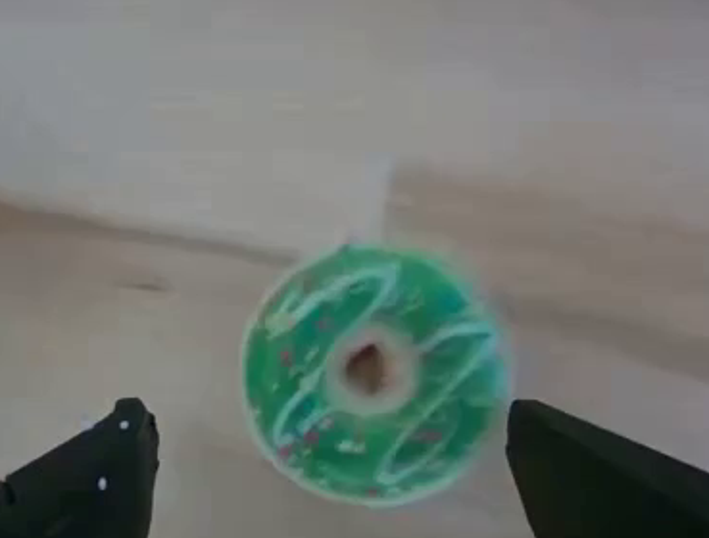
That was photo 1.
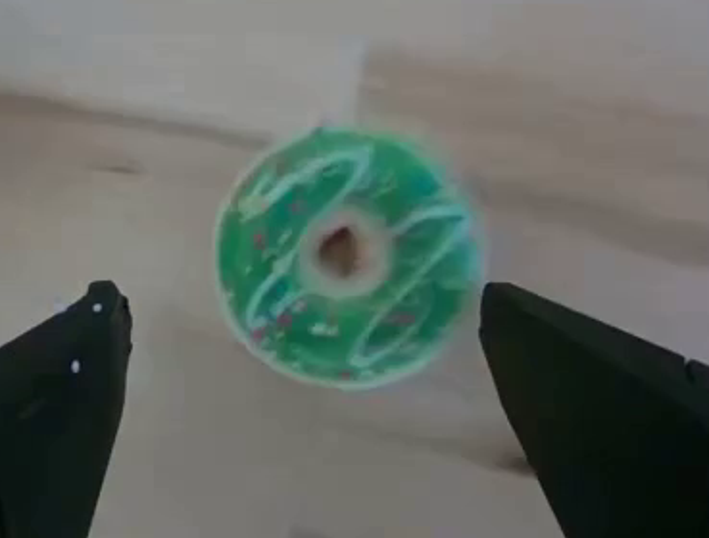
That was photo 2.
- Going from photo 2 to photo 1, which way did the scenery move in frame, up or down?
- down
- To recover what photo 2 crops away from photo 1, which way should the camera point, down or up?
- up
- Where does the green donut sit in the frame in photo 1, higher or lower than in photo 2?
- lower
